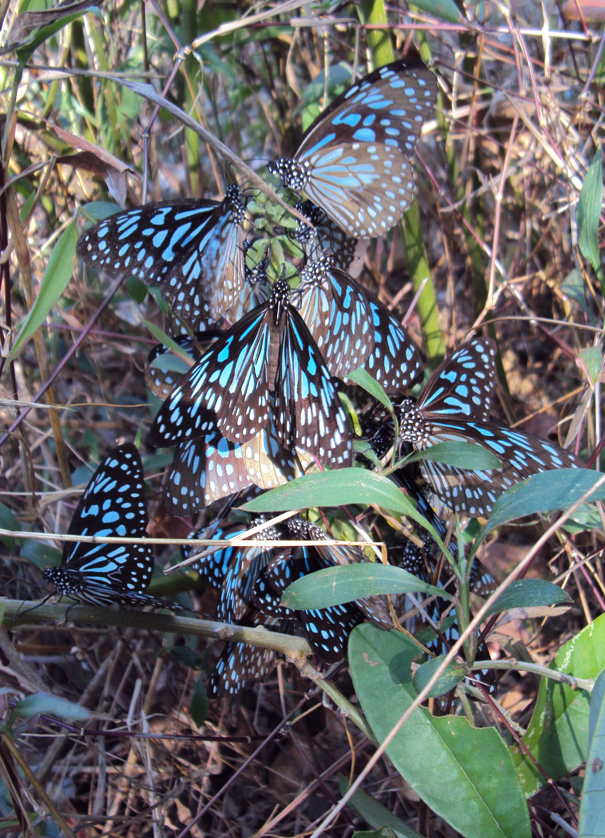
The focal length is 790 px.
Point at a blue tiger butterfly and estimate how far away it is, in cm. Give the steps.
Position in the image: (365, 149)
Endpoints: (329, 216), (417, 60)
Size in the image = sqrt((417 - 329)^2 + (216 - 60)^2) = 179 px
Physical size ≈ 5.2 cm
Depth = focal length * physical size / size in the image = 790 * 5.2 / 179 = 22.9 cm
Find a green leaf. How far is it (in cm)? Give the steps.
Position in the image: (340, 495)
Endpoints: (240, 507), (414, 503)
Size in the image = sqrt((414 - 240)^2 + (507 - 503)^2) = 174 px
Physical size ≈ 3.9 cm
Depth = focal length * physical size / size in the image = 790 * 3.9 / 174 = 17.7 cm
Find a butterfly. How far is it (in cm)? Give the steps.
Position in the image: (252, 384)
Endpoints: (167, 399), (331, 382)
Size in the image = sqrt((331 - 167)^2 + (399 - 382)^2) = 165 px
Physical size ≈ 4.2 cm
Depth = focal length * physical size / size in the image = 790 * 4.2 / 165 = 20.1 cm
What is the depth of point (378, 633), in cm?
19.1
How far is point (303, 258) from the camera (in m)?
0.21
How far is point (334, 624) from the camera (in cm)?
20.1
